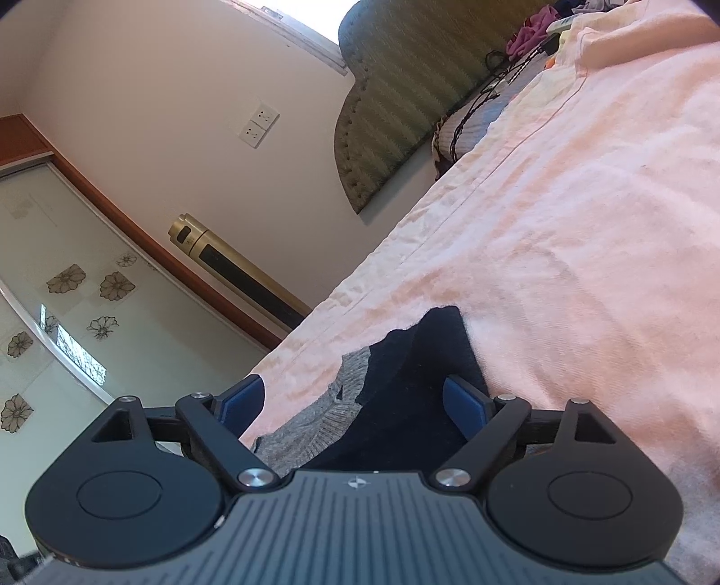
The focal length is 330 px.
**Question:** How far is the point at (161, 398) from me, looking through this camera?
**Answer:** ~0.977 m

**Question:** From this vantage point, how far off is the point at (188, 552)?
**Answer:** ~0.034 m

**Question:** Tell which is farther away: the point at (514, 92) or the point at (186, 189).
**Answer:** the point at (186, 189)

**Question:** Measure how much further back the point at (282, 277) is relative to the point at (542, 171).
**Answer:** ~1.188 m

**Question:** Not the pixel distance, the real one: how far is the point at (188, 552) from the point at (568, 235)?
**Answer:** ~0.189 m

